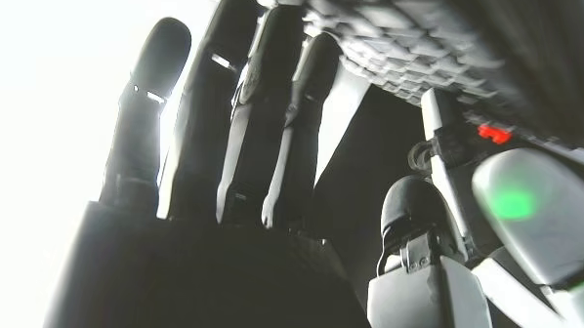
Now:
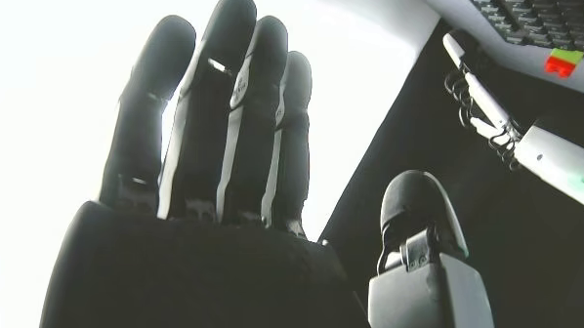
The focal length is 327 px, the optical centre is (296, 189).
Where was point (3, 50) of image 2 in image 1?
out of view
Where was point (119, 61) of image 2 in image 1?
[14, 148]
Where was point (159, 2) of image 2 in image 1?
[54, 90]
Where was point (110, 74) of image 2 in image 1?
[5, 162]
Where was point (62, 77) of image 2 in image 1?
out of view
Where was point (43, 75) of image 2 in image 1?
out of view
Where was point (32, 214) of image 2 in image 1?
out of view
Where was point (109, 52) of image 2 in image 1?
[2, 141]
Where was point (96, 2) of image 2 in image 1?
out of view
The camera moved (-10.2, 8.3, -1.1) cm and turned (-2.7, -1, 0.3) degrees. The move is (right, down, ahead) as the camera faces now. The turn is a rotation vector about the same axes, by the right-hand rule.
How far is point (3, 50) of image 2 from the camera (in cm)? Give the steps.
Same point in image 1: out of view, so can't triangulate
Estimated depth ≈ 30.0 cm
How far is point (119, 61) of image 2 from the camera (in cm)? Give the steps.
Same point in image 1: (14, 148)
Lens distortion: too large to triangulate
Estimated depth ≈ 35.3 cm
